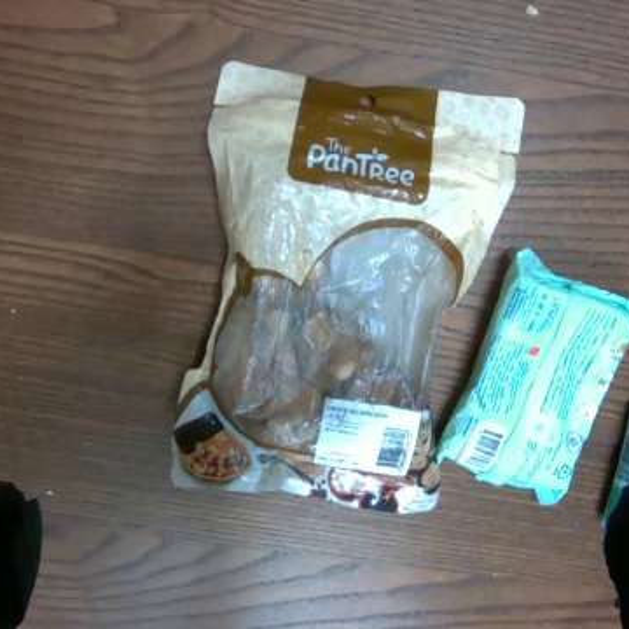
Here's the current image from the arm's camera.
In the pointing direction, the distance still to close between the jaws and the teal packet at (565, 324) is 7.5 in.
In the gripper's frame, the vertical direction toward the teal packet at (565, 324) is down.
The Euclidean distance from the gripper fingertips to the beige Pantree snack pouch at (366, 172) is 8.4 in.
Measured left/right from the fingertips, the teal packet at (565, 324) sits 5.3 in to the right.
